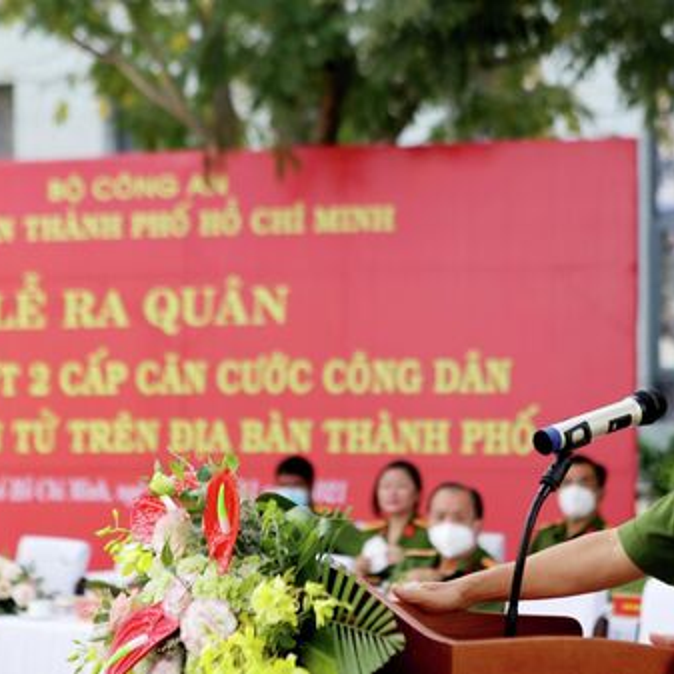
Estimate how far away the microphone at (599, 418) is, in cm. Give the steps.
Opposite edges: (533, 445), (666, 400)
Real span across the line of sight ≈ 20.6 cm
Apparent span = √((666 - 533)² + (445 - 400)²) = 140 px
Focal length ≈ 3050 px
Distance from the camera = focal length · real span / apparent span = 3050 · 20.6 / 140 = 448.8 cm
